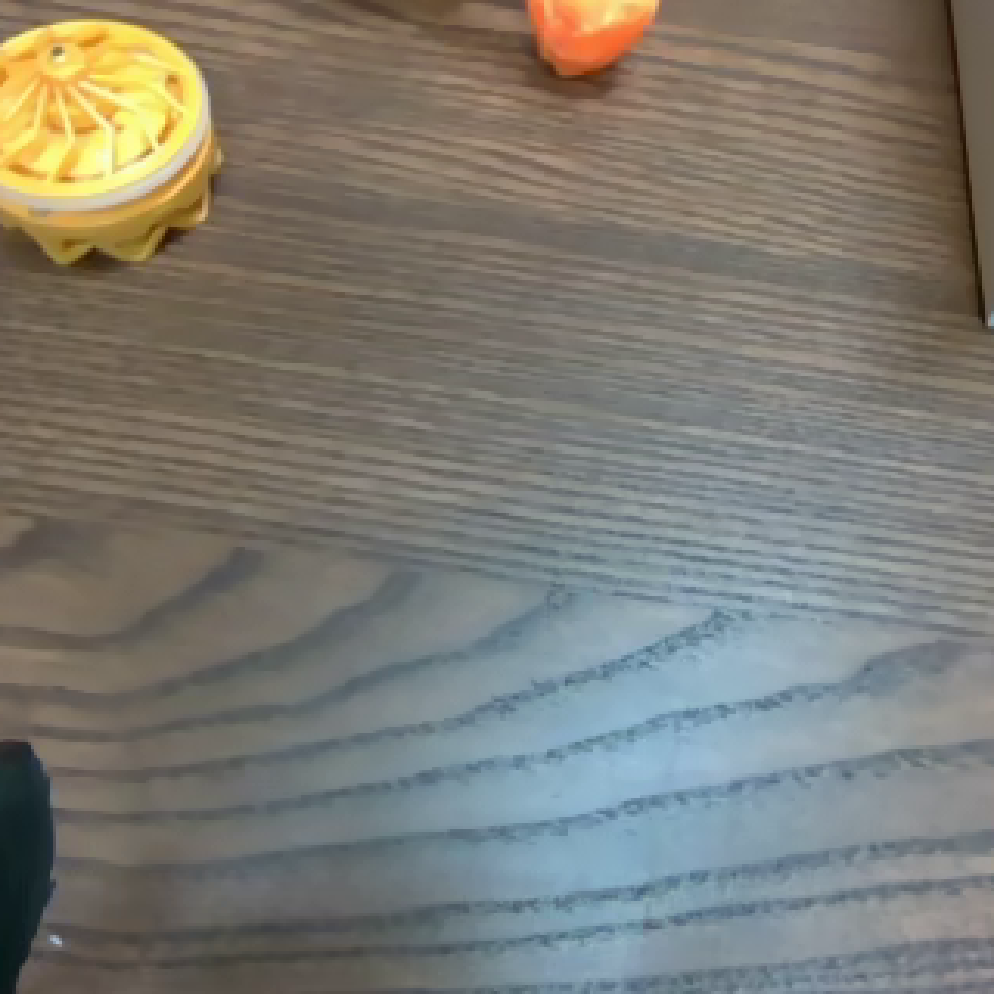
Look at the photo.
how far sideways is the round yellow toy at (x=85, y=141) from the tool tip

left 93 mm

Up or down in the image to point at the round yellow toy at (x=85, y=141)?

up

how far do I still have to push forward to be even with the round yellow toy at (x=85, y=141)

136 mm

